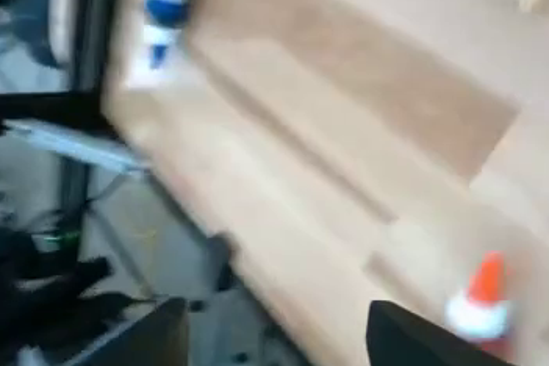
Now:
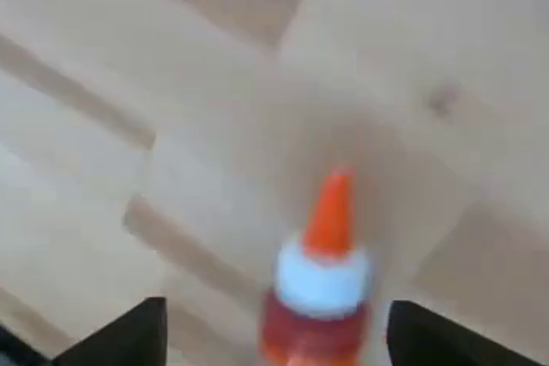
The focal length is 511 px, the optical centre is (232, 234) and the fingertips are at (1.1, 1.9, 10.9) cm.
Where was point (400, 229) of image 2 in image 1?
[536, 297]
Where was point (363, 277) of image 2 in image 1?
[505, 320]
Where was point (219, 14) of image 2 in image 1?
[440, 160]
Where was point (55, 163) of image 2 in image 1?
[332, 226]
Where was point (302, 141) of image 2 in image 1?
[479, 235]
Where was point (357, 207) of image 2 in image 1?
[504, 276]
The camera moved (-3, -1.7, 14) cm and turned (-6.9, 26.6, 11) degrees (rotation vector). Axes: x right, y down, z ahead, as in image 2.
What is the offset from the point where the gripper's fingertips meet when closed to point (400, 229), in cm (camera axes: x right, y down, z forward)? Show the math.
In image 1: (536, 297)
Lens distortion: small
Corrected for the turn = (536, 297) rotated by (6.9, -26.6, -11) degrees = (270, 200)
Disparity in x = 270 - 400 = -130 px
Pixels from centre = 270 - 232 = 38 px
Depth = (focal length × move right - pixels from centre × move ahead) / disparity = (511 × (-3) - 38 × 14) / (-130) = (-1533 - 532) / (-130) = -2065 / (-130) = 15.9 cm
Right of the camera = (x - centre x) × depth / focal length = (400 - 232) × 15.9 / 511 = 5.2 cm
Down from the camera = (y - centre y) × depth / focal length = (229 - 234) × 15.9 / 511 = -0.2 cm
Offset = (right, down, depth) - fingertips = (5.2, -0.2, 15.9) - (1.1, 1.9, 10.9) = (4.1, -2.1, 5.0) cm
Between the fingers? no
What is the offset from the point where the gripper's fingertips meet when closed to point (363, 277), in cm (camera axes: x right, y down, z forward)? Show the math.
In image 1: (505, 320)
Lens distortion: small
Corrected for the turn = (505, 320) rotated by (6.9, -26.6, -11) degrees = (250, 225)
Disparity in x = 250 - 363 = -113 px
Pixels from centre = 250 - 232 = 18 px
Depth = (focal length × move right - pixels from centre × move ahead) / disparity = (511 × (-3) - 18 × 14) / (-113) = (-1533 - 252) / (-113) = -1785 / (-113) = 15.8 cm
Right of the camera = (x - centre x) × depth / focal length = (363 - 232) × 15.8 / 511 = 4.1 cm
Down from the camera = (y - centre y) × depth / focal length = (277 - 234) × 15.8 / 511 = 1.3 cm
Offset = (right, down, depth) - fingertips = (4.1, 1.3, 15.8) - (1.1, 1.9, 10.9) = (3.0, -0.6, 4.9) cm
Between the fingers? no
